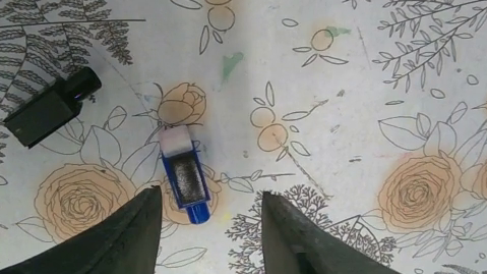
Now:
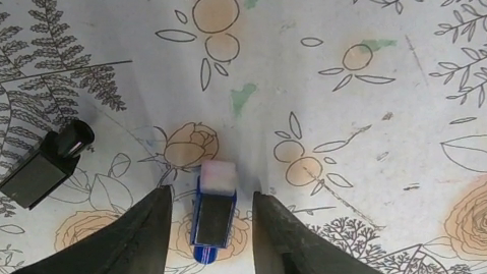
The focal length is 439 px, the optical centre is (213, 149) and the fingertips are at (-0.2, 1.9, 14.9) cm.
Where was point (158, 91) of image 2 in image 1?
[162, 50]
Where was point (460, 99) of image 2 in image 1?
[393, 84]
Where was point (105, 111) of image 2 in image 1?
[113, 64]
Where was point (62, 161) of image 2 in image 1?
[70, 102]
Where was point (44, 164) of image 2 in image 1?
[55, 101]
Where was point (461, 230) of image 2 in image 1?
[390, 203]
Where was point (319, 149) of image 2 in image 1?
[287, 117]
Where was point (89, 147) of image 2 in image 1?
[91, 97]
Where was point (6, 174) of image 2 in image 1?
[5, 117]
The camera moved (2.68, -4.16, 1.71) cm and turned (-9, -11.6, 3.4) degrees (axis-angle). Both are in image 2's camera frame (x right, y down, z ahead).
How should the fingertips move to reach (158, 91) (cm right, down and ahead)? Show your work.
Match in image 1: (162, 50)
Lens distortion: small
Without the rotation = (162, 50) rotated by (9, 11.6, -3.4) degrees = (243, -25)
Disparity in y = -25 - 91 = -116 px
Pixels from centre = -25 - 149 = -174 px
Depth = (focal length × move down - pixels from centre × move ahead) / disparity = (439 × (-4.16) - (-174) × 1.71) / (-116) = (-1826.24 - (-297.54)) / (-116) = -1528.7 / (-116) = 13.2 cm
Right of the camera = (x - centre x) × depth / focal length = (158 - 213) × 13.2 / 439 = -1.7 cm
Down from the camera = (y - centre y) × depth / focal length = (91 - 149) × 13.2 / 439 = -1.7 cm
Offset = (right, down, depth) - fingertips = (-1.7, -1.7, 13.2) - (-0.2, 1.9, 14.9) = (-1.5, -3.6, -1.7) cm
Is that point where the fingertips would close? no
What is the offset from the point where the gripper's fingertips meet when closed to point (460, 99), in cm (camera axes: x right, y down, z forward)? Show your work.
Match in image 1: (393, 84)
Lens distortion: small
Without the rotation = (393, 84) rotated by (9, 11.6, -3.4) degrees = (511, -17)
Disparity in y = -17 - 99 = -116 px
Pixels from centre = -17 - 149 = -166 px
Depth = (focal length × move down - pixels from centre × move ahead) / disparity = (439 × (-4.16) - (-166) × 1.71) / (-116) = (-1826.24 - (-283.86)) / (-116) = -1542.38 / (-116) = 13.3 cm
Right of the camera = (x - centre x) × depth / focal length = (460 - 213) × 13.3 / 439 = 7.5 cm
Down from the camera = (y - centre y) × depth / focal length = (99 - 149) × 13.3 / 439 = -1.5 cm
Offset = (right, down, depth) - fingertips = (7.5, -1.5, 13.3) - (-0.2, 1.9, 14.9) = (7.7, -3.4, -1.6) cm
Is that point where the fingertips would close? no
